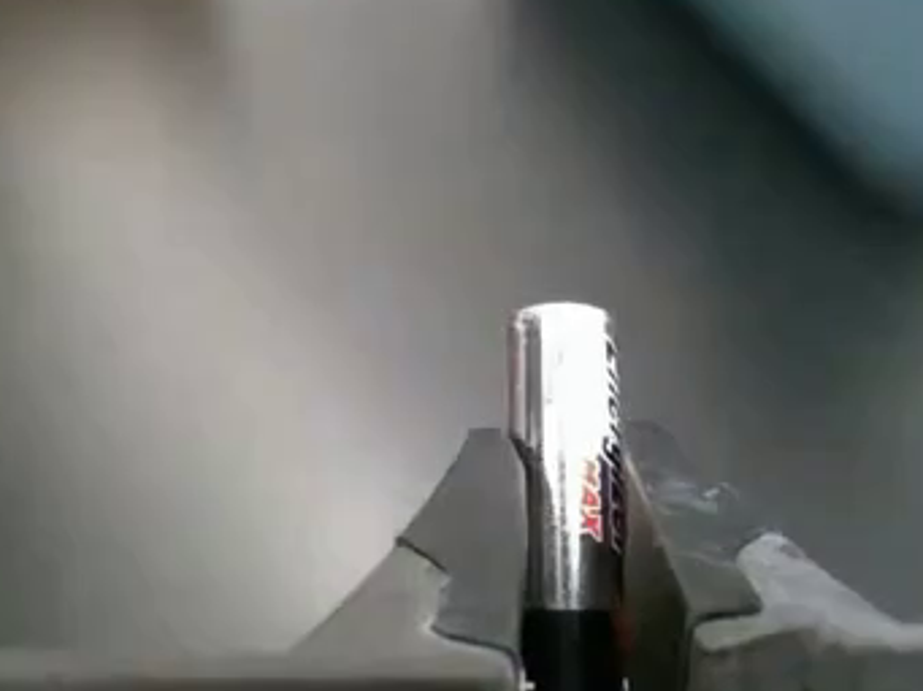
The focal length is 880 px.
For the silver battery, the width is 11 millimetres.
